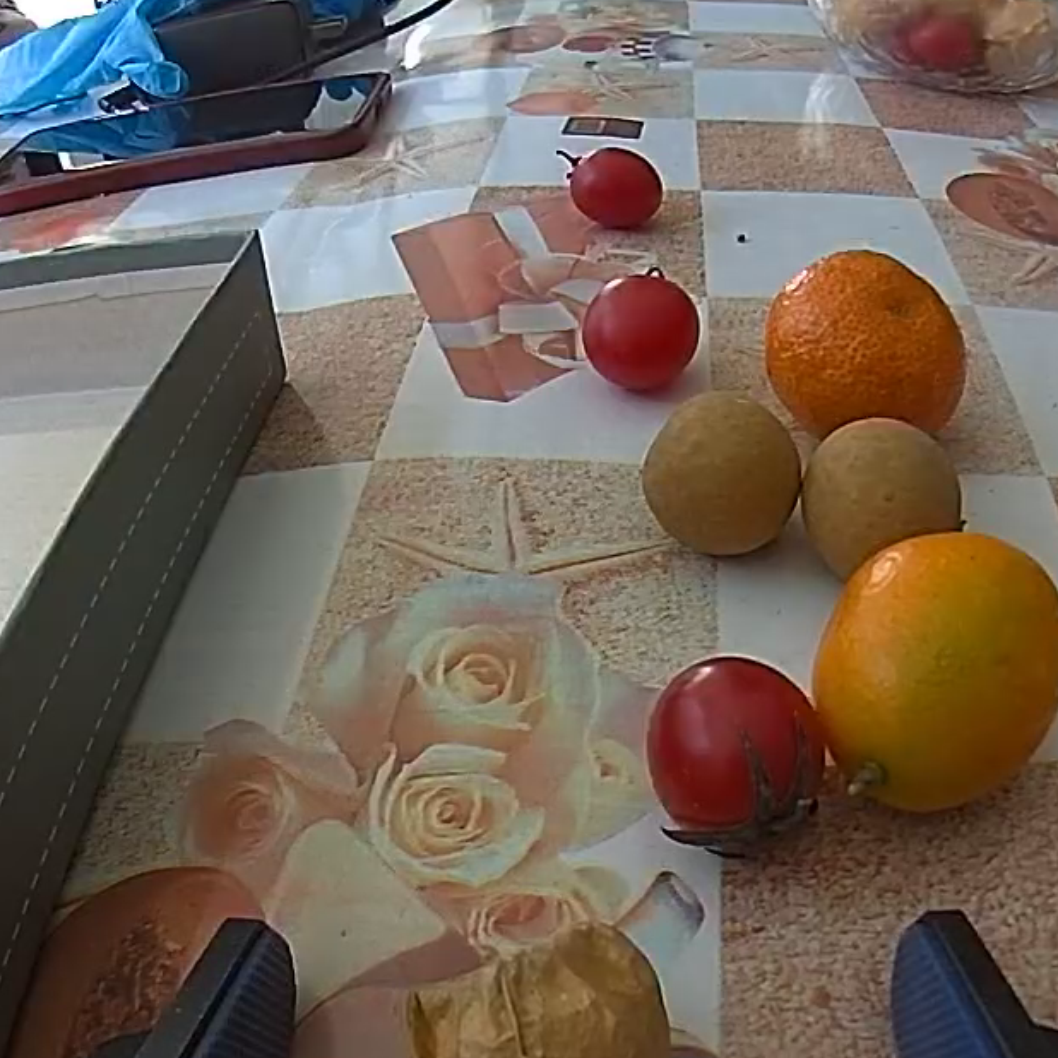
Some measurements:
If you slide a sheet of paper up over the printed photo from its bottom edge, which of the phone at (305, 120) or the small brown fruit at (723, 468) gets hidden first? the small brown fruit
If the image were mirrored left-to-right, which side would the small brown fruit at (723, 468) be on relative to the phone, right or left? left
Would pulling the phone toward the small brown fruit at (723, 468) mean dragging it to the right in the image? yes
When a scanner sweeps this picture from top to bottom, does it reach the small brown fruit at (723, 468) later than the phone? yes
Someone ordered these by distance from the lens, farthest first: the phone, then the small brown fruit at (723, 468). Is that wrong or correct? correct
